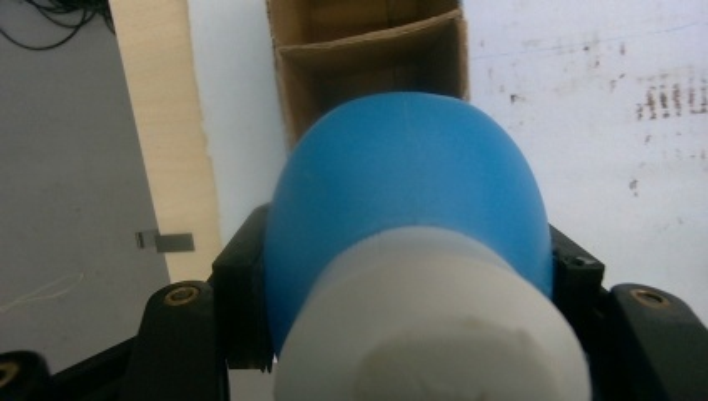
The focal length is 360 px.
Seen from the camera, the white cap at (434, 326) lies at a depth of 5 centimeters.
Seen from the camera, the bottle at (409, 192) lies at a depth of 8 centimeters.
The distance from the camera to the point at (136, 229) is 111 centimeters.
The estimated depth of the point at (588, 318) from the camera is 9 centimeters.
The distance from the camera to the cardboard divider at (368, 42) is 19 centimeters.
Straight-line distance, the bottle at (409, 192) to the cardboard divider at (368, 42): 14 centimeters.
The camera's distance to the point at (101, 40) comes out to 102 centimeters.
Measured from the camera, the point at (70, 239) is 114 centimeters away.
